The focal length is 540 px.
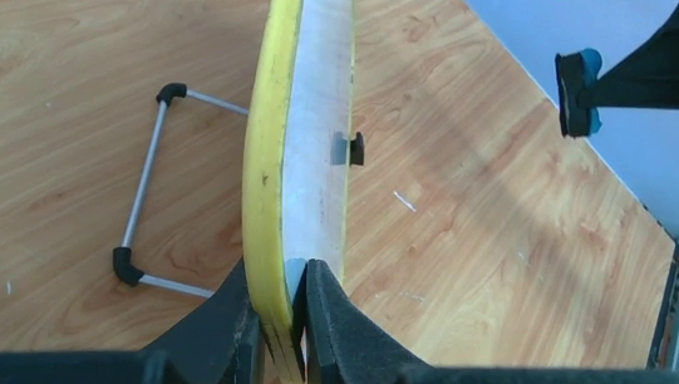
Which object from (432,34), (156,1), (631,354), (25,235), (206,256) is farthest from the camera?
(432,34)

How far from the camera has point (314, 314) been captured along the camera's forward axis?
10.0cm

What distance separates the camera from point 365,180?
473 mm

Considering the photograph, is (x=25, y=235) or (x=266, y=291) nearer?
(x=266, y=291)

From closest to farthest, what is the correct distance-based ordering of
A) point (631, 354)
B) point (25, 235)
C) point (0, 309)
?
point (0, 309), point (25, 235), point (631, 354)

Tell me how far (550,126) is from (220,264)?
52.2 centimetres

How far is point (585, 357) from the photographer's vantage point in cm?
53.1

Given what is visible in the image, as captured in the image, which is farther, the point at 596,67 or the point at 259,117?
the point at 596,67

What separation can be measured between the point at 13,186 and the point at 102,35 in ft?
0.463

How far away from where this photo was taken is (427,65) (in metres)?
0.623

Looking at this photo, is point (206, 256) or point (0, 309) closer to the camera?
point (0, 309)

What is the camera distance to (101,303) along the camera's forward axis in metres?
0.295

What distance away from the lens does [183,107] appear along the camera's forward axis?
0.393m

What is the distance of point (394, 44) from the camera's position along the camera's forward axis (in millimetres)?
606

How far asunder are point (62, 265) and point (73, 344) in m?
0.045

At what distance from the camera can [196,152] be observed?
1.252 ft

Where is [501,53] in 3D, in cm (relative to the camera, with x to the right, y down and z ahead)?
(21.2, -18.4, 74.4)

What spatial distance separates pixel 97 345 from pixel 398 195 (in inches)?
11.30

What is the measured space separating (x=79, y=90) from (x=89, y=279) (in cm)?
13.3

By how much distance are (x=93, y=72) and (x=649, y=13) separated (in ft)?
2.329

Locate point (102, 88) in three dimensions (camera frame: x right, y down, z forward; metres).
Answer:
(-0.164, -0.072, 0.360)

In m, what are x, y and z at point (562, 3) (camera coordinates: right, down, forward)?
(0.313, -0.267, 0.798)

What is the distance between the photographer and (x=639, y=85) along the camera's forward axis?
0.450 m
